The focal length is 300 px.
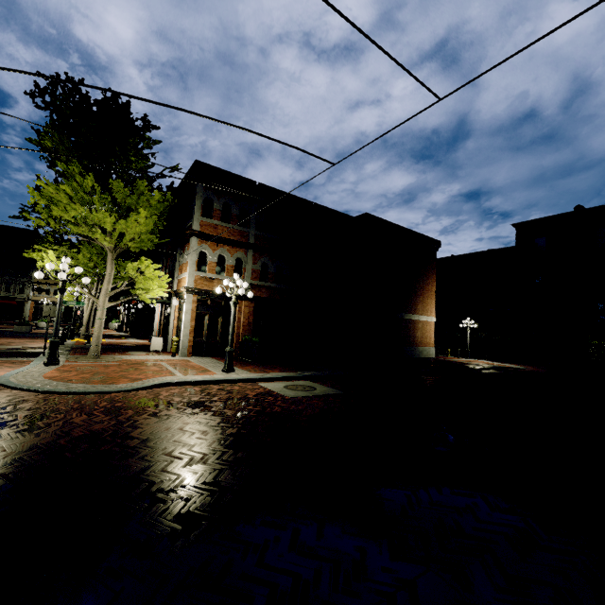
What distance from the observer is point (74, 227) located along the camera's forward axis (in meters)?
12.2

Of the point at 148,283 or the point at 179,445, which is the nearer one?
the point at 179,445

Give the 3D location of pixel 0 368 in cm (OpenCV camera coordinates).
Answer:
(-974, 212, 976)

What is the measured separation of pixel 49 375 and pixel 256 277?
10.1 meters

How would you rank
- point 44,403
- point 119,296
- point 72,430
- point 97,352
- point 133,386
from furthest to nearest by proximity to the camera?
point 119,296 → point 97,352 → point 133,386 → point 44,403 → point 72,430

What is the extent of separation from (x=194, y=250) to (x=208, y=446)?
11.9m

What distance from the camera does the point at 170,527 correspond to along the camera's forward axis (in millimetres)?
2865

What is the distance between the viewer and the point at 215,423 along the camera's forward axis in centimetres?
584

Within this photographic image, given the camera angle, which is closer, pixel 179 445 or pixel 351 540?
pixel 351 540

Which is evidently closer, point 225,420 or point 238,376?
point 225,420

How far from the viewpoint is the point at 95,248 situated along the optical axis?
13.4 meters

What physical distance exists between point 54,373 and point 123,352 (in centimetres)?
618

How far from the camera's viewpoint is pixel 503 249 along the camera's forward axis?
38250 mm

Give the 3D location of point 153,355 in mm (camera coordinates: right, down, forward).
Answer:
(-7098, 2546, 14422)

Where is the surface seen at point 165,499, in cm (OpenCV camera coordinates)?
(-149, 215, 330)

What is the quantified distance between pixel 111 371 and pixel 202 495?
8.28 meters

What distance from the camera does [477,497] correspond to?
12.4ft

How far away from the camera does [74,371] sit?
9.60 m

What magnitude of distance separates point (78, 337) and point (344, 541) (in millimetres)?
25468

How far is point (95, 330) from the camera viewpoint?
12180 millimetres

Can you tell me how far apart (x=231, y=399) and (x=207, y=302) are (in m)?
8.72

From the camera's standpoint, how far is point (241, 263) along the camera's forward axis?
16703 mm

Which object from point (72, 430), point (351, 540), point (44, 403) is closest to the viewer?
point (351, 540)
